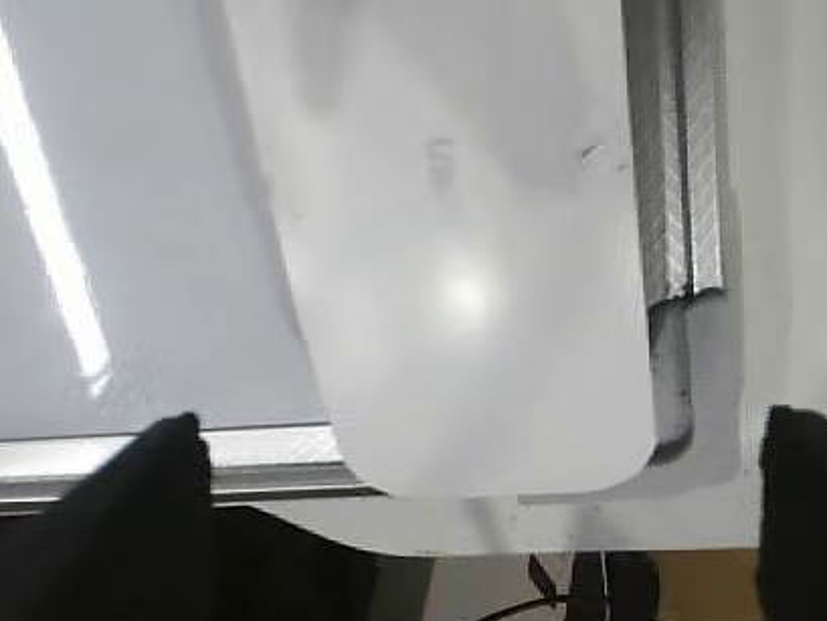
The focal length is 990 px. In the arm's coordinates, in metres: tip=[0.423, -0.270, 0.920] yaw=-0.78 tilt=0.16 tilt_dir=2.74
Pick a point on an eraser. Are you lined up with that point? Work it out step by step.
Eraser: at (447, 166)
Going straight down, the gripper lands at: (522, 263)
Gap right in the image ≈ -0.013 m
Gap up in the image ≈ 0.017 m
Image right, in the arm's axes = (cos(yaw), sin(yaw)) = (cos(-0.78), sin(-0.78)) = (0.711, -0.703)
Image up, in the arm's axes = (-sin(yaw), cos(yaw)) = (0.703, 0.711)
Move = gap right × image right + gap up × image up = -0.013 × (0.711, -0.703) + 0.017 × (0.703, 0.711) = (0.003, 0.021) m
Goal = tip + move = (0.423, -0.270) + (0.003, 0.021) = (0.426, -0.249) m
Length of the move = √(0.003² + 0.021²) = 0.021 m
Lined up (within 0.02 m)? 0.021 ≥ 0.02, so no
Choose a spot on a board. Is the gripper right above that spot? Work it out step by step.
Board: at (43, 126)
Going straight down, the gripper lands at: (522, 263)
Gap right in the image ≈ -0.102 m
Gap up in the image ≈ 0.009 m
Image right, in the arm's axes = (cos(yaw), sin(yaw)) = (cos(-0.78), sin(-0.78)) = (0.711, -0.703)
Image up, in the arm's axes = (-sin(yaw), cos(yaw)) = (0.703, 0.711)
Move = gap right × image right + gap up × image up = -0.102 × (0.711, -0.703) + 0.009 × (0.703, 0.711) = (-0.066, 0.078) m
Goal = tip + move = (0.423, -0.270) + (-0.066, 0.078) = (0.357, -0.192) m
Length of the move = √((-0.066)² + 0.078²) = 0.102 m
Lined up (within 0.02 m)? 0.102 ≥ 0.02, so no
